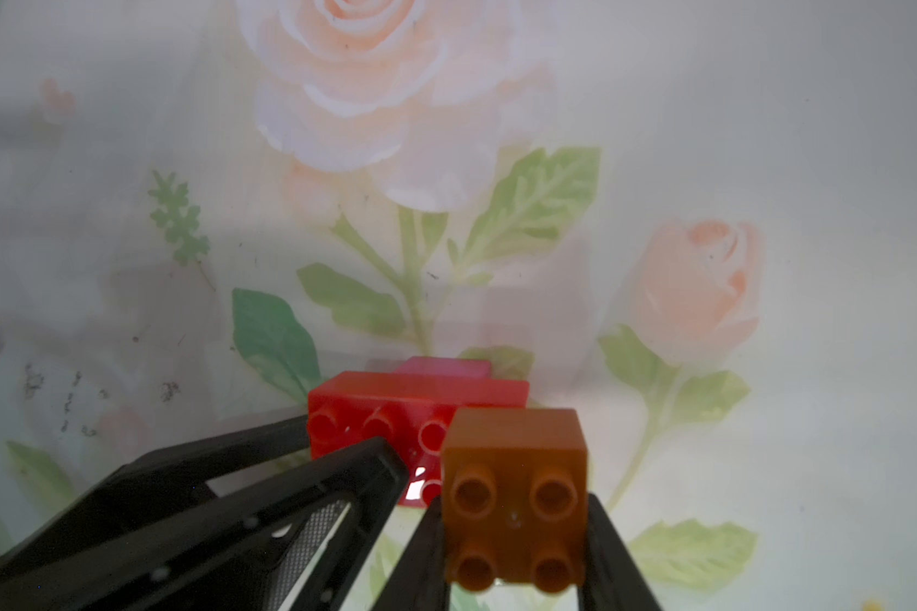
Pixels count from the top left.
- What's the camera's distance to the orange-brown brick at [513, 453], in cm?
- 7.8 cm
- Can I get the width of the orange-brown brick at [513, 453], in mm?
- 31 mm
